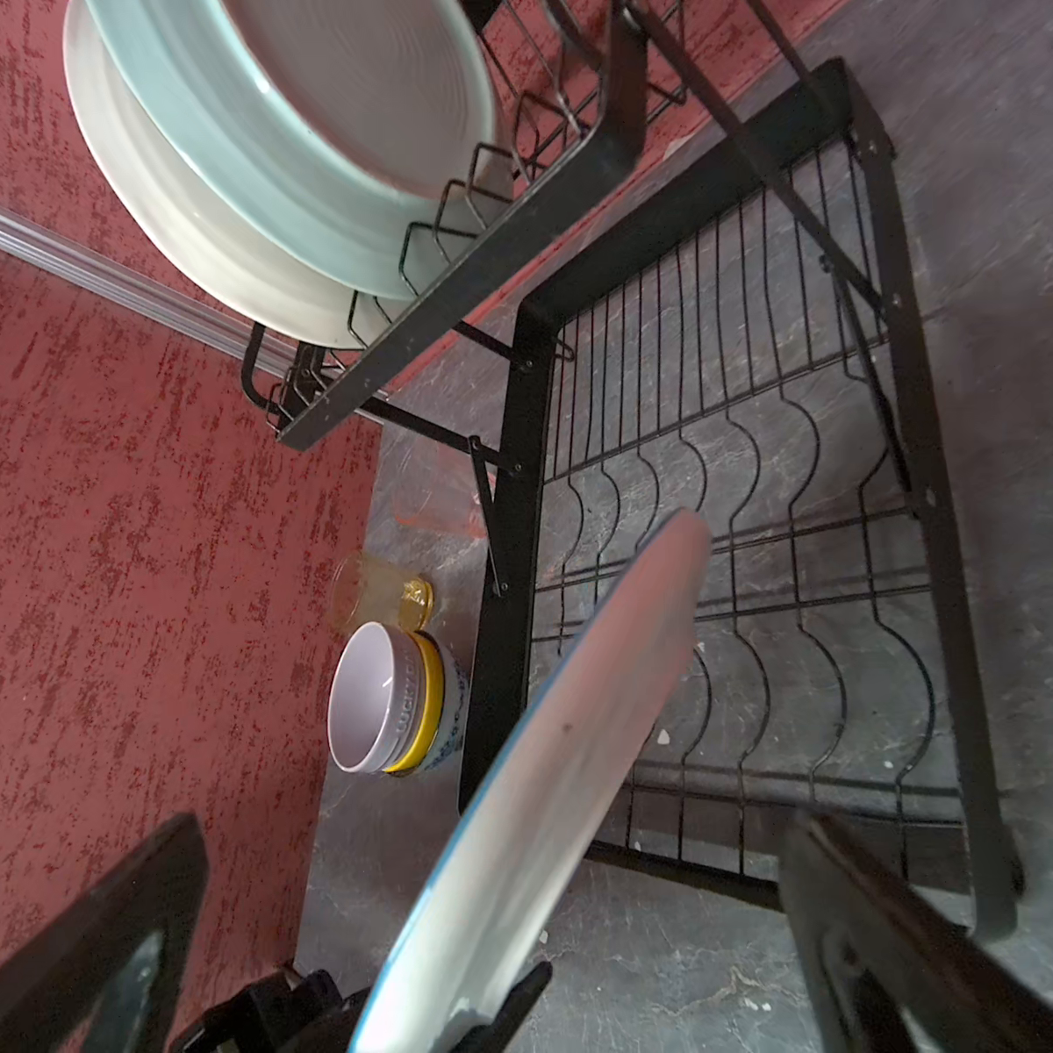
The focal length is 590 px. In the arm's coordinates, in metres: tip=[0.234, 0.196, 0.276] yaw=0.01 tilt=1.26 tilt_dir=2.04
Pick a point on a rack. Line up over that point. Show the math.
Rack: pixel (716, 353)
Spot straight below the gripper: (985, 872)
Error right in the image ≈ -0.051 m
Error up in the image ≈ 0.288 m
Image right, in the arm's axes = (cos(yaw), sin(yaw)) = (cos(0.01), sin(0.01)) = (1.000, 0.010)
Image up, in the arm's axes = (-sin(yaw), cos(yaw)) = (-0.010, 1.000)
Move = error right × image right + error up × image up = -0.051 × (1.000, 0.010) + 0.288 × (-0.010, 1.000) = (-0.054, 0.287) m
New position = tip + move = (0.234, 0.196) + (-0.054, 0.287) = (0.180, 0.483) m
Distance to move = √((-0.054)² + 0.287²) = 0.292 m
Lined up before moving (within 0.02 m)? 0.292 ≥ 0.02, so no
